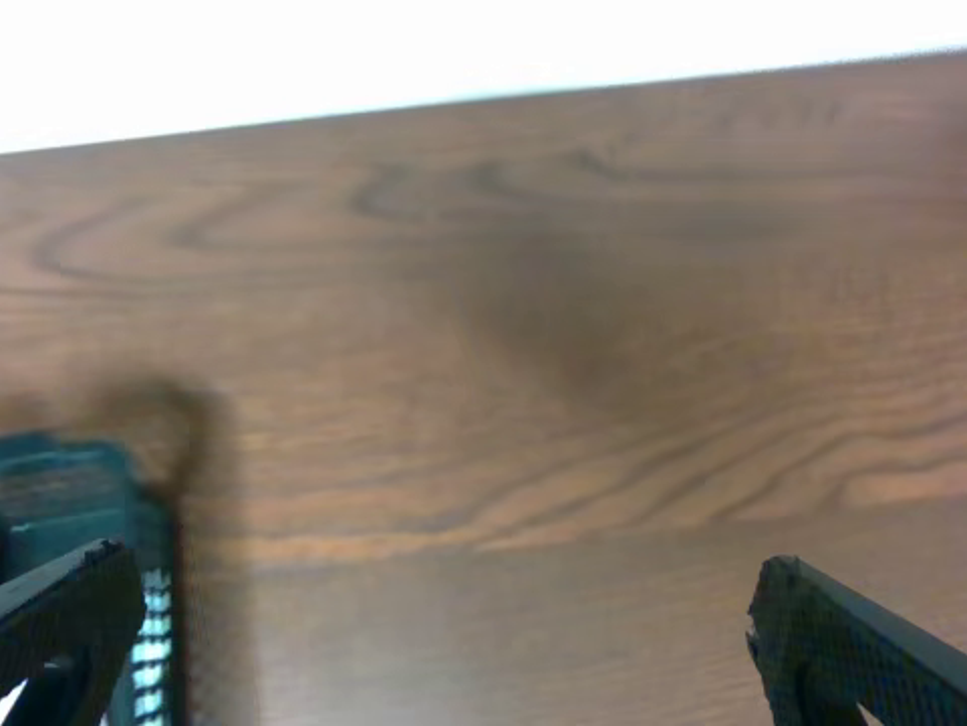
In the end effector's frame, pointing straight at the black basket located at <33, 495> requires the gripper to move down.
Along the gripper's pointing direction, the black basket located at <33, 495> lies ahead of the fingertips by 0.228 m.
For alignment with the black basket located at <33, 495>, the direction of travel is left.
